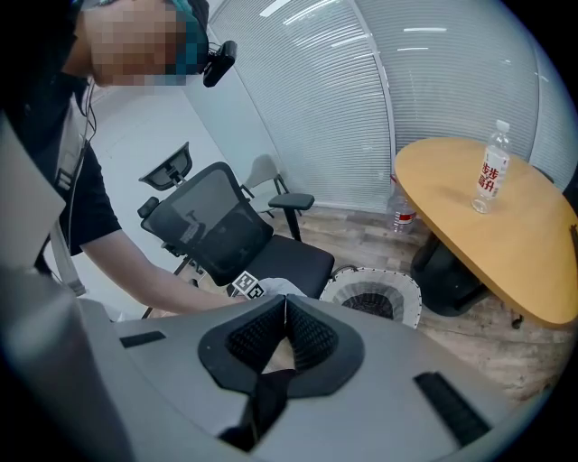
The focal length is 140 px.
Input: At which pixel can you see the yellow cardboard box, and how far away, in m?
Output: I can't find the yellow cardboard box in this picture.
Input: In this picture, how far from the camera is the basket? Reply in plain English.
Output: Looking through the camera, the basket is about 0.435 m away.
Input: Camera-to-spot at pixel (381, 187) range? Reply in plain English.
Output: The camera is separated from the spot at pixel (381, 187) by 1.038 m.
